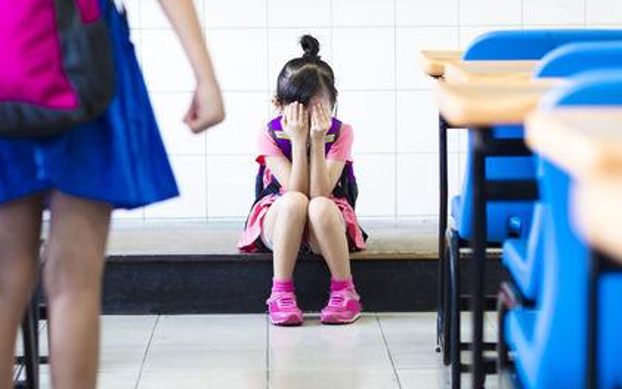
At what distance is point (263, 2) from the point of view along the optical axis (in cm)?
510

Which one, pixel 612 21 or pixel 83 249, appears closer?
pixel 83 249

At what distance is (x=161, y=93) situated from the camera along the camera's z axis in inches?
202

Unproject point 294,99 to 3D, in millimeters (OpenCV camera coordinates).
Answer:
(-50, -288, 4361)

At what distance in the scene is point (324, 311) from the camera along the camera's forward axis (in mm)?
4303

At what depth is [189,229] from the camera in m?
5.03

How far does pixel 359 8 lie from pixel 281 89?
2.77ft

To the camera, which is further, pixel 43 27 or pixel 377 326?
pixel 377 326

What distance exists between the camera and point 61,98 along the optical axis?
7.16ft

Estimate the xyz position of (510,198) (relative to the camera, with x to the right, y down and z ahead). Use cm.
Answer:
(35, 1, 251)

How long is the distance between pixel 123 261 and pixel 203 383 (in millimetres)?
946

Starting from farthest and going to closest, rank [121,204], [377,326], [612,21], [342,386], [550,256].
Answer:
[612,21], [377,326], [342,386], [121,204], [550,256]

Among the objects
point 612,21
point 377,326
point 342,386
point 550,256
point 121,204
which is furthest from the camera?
point 612,21

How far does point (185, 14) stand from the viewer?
2.34m

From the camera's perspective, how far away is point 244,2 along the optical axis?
16.7 ft

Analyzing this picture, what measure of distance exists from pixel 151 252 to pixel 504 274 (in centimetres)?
112

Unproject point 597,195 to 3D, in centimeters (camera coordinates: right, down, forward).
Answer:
(22, 0, 109)

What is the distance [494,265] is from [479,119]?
8.36 ft

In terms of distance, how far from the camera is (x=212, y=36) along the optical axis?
5119 millimetres

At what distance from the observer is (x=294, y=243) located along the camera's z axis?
4.32 m

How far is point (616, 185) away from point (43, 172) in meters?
1.33

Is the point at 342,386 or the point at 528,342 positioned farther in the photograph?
the point at 342,386

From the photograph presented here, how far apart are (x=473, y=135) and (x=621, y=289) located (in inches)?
19.7
